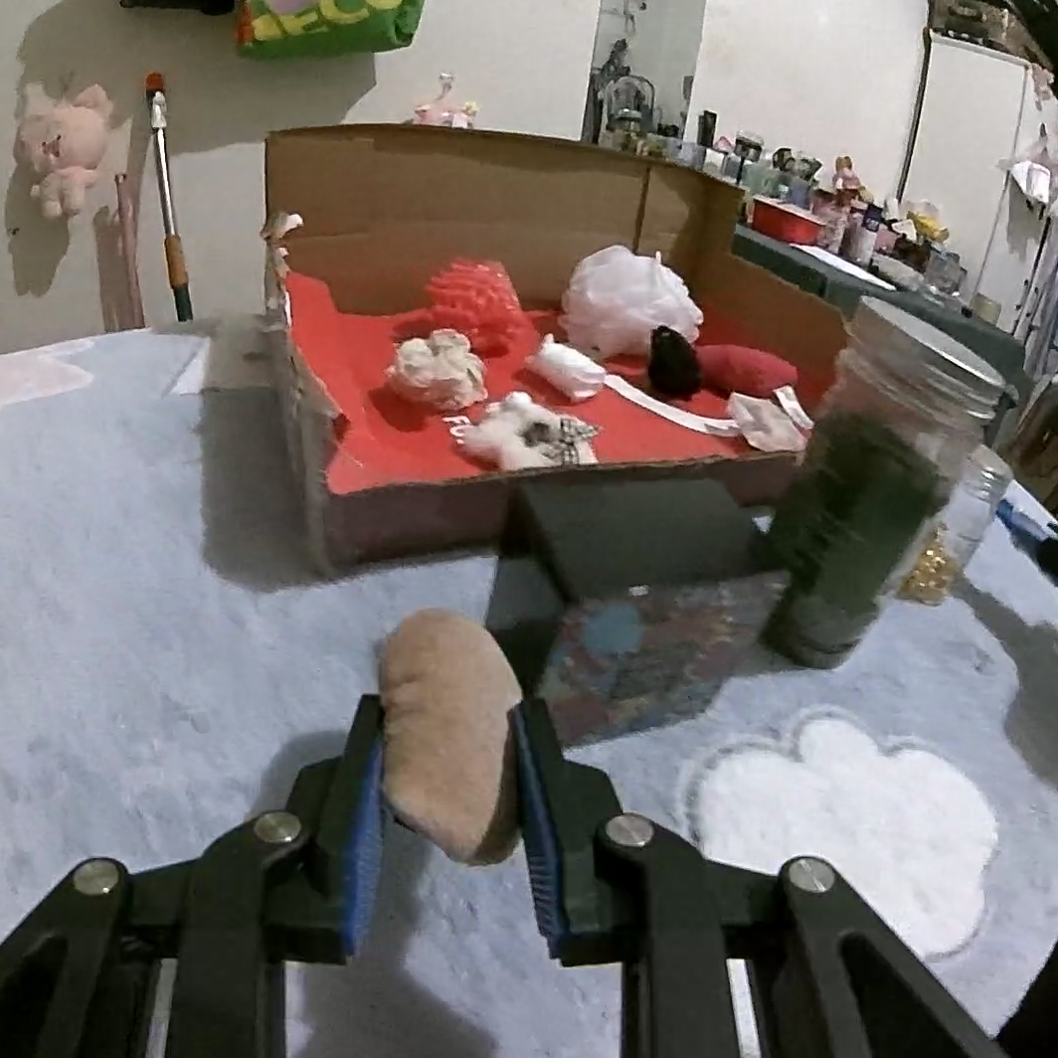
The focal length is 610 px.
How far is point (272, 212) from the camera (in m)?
0.334
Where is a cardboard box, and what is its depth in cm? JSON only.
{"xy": [500, 190], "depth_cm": 37.0}
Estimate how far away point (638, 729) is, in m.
0.175
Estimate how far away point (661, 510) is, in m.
0.152
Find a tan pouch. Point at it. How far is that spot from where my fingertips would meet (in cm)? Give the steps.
Where the fingertips would meet: at (449, 720), depth ~ 13.1 cm
Tan pouch: at (449, 732), depth ~ 10.1 cm
Ahead = object depth - fingertip depth = 10.1 - 13.1 = -3.0 cm
Right of the fingertips ~ 0.0 cm
Down from the fingertips ~ -0.6 cm
Distance = sqrt(ahead**2 + right**2 + down**2) = sqrt((-3.0)**2 + 0.0**2 + (-0.6)**2) = 3.1 cm
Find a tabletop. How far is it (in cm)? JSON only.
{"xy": [2, 648], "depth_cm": 16.7}
